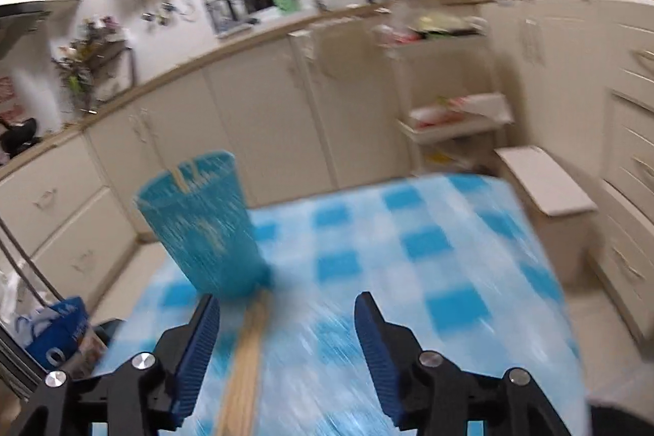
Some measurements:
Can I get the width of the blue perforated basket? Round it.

roughly 11 cm

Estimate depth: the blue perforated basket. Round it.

roughly 33 cm

